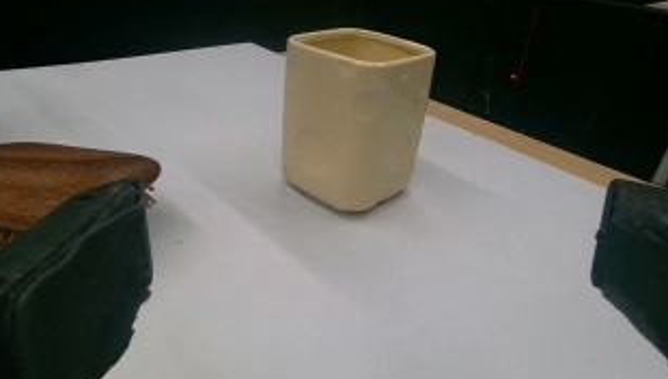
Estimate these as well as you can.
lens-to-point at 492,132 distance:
534 mm
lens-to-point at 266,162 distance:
382 mm
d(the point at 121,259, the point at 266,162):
306 mm
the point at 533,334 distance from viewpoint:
246 mm
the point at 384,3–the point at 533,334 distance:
1585 mm
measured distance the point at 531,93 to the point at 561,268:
1883 mm
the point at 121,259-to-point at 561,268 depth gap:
219 mm
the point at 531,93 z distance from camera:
1985 mm
